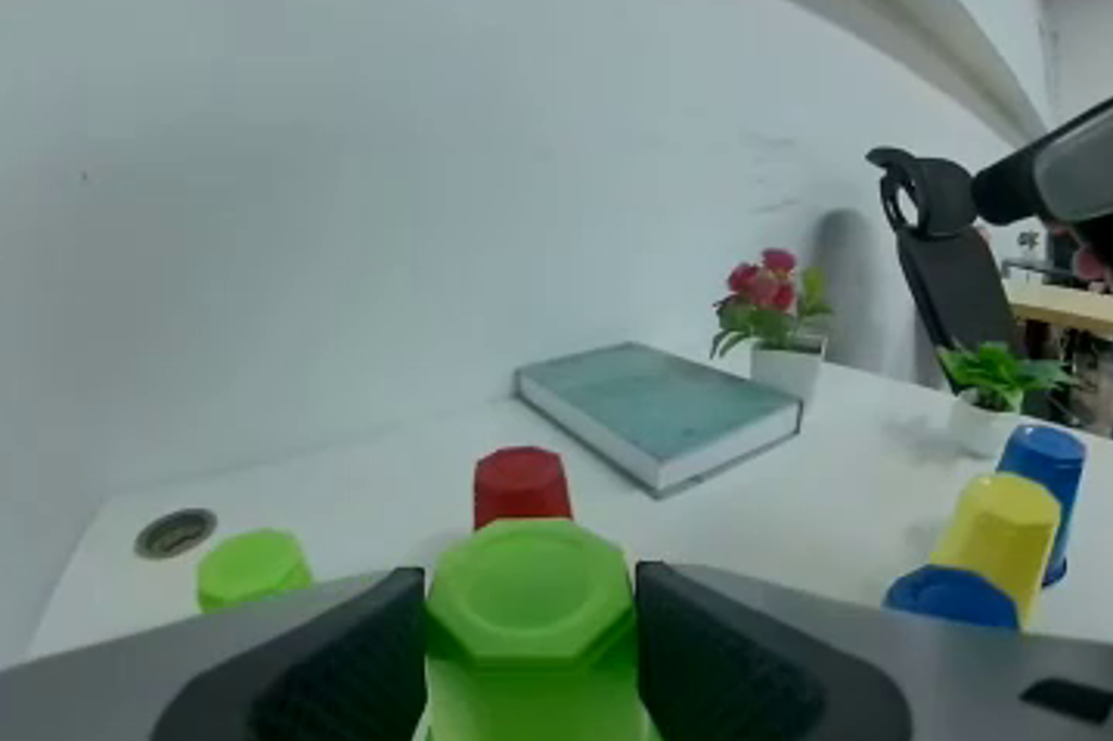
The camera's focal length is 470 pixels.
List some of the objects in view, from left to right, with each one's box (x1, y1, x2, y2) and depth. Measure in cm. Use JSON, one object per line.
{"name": "red plastic cup", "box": [474, 446, 574, 530], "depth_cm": 22.1}
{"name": "teal hardcover book", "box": [515, 344, 800, 496], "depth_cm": 36.3}
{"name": "green potted plant", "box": [710, 248, 834, 406], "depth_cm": 39.7}

